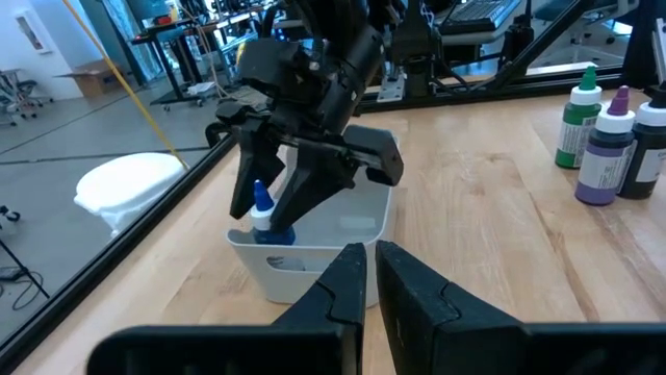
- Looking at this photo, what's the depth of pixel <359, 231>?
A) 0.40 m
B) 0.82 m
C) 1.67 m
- A)
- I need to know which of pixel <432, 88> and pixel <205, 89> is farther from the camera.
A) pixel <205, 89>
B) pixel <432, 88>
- A)
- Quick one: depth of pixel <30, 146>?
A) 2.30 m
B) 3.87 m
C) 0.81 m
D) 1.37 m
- B)
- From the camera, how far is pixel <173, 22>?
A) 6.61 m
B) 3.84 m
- B)
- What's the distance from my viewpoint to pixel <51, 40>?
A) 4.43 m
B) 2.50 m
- A)
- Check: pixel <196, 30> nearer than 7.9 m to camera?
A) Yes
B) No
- A)
